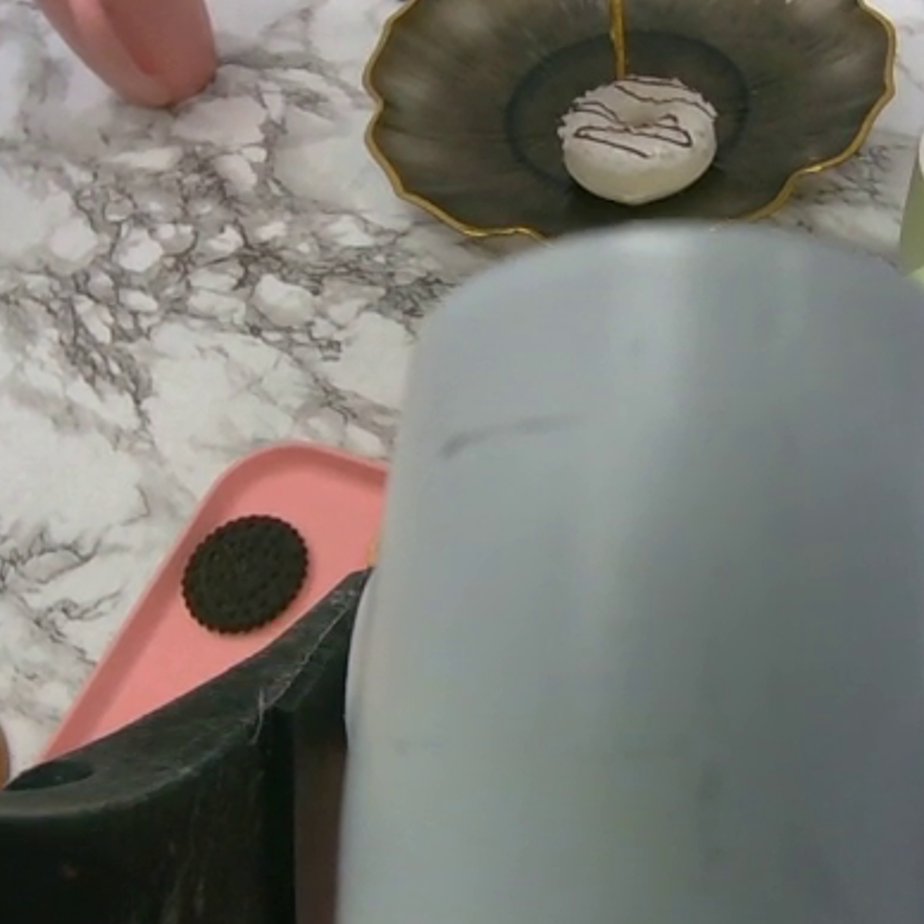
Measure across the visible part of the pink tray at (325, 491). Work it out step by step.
Physical span ≈ 13.6 cm
Edges: (79, 697), (365, 460)
Span in pixels = √((365 - 79)² + (697 - 460)²) = 371 px
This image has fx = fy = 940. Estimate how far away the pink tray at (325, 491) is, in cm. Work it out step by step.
Distance = focal length · physical span / span in pixels = 940 · 13.6 / 371 = 34.5 cm
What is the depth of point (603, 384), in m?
0.09
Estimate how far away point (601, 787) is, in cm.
7.5
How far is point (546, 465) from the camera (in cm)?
8.5
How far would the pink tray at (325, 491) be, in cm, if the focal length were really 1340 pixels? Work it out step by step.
Distance = focal length · physical span / span in pixels = 1340 · 13.6 / 371 = 49.1 cm
